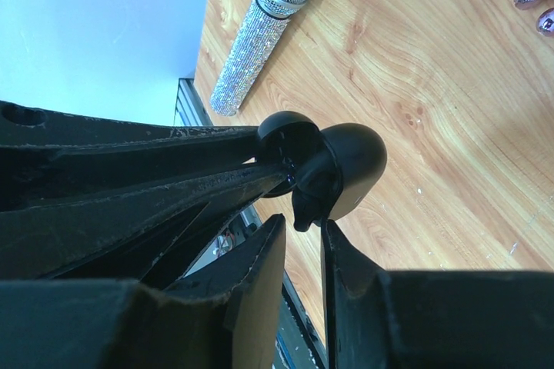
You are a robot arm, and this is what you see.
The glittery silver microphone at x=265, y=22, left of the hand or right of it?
left
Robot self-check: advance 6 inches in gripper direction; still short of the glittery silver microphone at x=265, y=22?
yep
